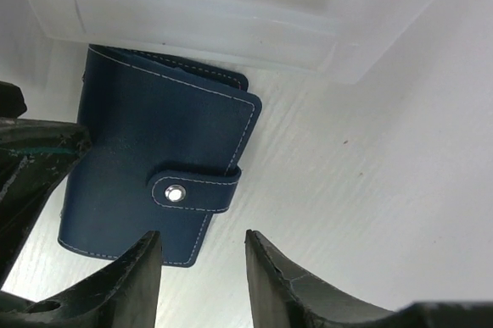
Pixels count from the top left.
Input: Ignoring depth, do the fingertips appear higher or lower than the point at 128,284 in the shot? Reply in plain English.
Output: In the shot, the fingertips appear higher than the point at 128,284.
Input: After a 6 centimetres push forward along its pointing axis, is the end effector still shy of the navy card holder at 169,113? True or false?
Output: False.
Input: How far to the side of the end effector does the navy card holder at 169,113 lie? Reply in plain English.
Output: My estimate is 1.4 centimetres left.
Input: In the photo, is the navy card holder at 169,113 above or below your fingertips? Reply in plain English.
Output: In the photo, the navy card holder at 169,113 is above the fingertips.
